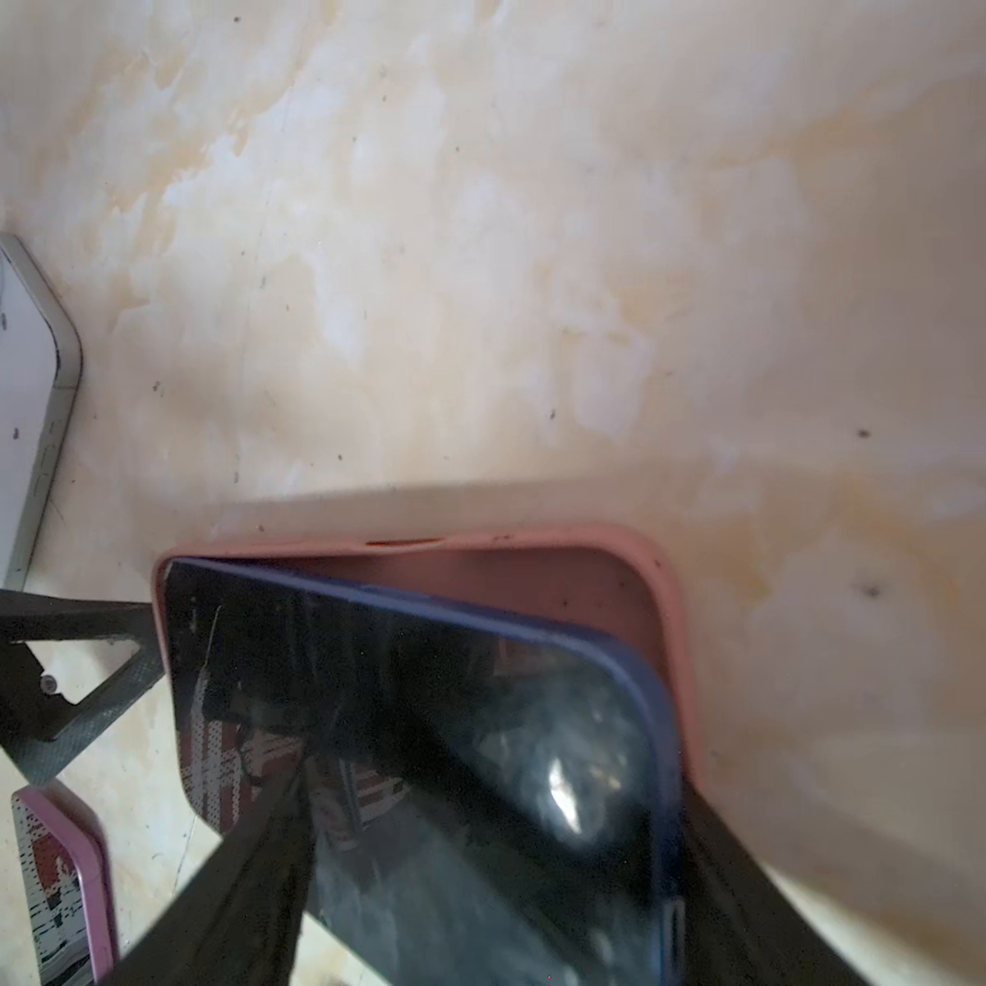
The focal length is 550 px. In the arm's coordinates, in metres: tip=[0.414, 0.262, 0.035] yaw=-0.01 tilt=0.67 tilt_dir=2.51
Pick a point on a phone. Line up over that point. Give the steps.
Phone: pixel (440, 725)
Going straight down, the gripper lands at: (463, 797)
Error right in the image ≈ -0.002 m
Error up in the image ≈ 0.013 m
Image right, in the arm's axes = (cos(yaw), sin(yaw)) = (cos(-0.01), sin(-0.01)) = (1.000, -0.010)
Image up, in the arm's axes = (-sin(yaw), cos(yaw)) = (0.010, 1.000)
Move = error right × image right + error up × image up = -0.002 × (1.000, -0.010) + 0.013 × (0.010, 1.000) = (-0.002, 0.013) m
Goal = tip + move = (0.414, 0.262) + (-0.002, 0.013) = (0.412, 0.275) m
Distance to move = √((-0.002)² + 0.013²) = 0.013 m
Lined up already (within 0.02 m)? 0.013 < 0.02, so yes
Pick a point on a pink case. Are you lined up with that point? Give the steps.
Pink case: pixel (653, 580)
Going straight down, the gripper lands at: (463, 797)
Error right in the image ≈ 0.026 m
Error up in the image ≈ 0.034 m
Image right, in the arm's axes = (cos(yaw), sin(yaw)) = (cos(-0.01), sin(-0.01)) = (1.000, -0.010)
Image up, in the arm's axes = (-sin(yaw), cos(yaw)) = (0.010, 1.000)
Move = error right × image right + error up × image up = 0.026 × (1.000, -0.010) + 0.034 × (0.010, 1.000) = (0.026, 0.034) m
Goal = tip + move = (0.414, 0.262) + (0.026, 0.034) = (0.440, 0.296) m
Distance to move = √(0.026² + 0.034²) = 0.043 m
Lined up (within 0.02 m)? 0.043 ≥ 0.02, so no
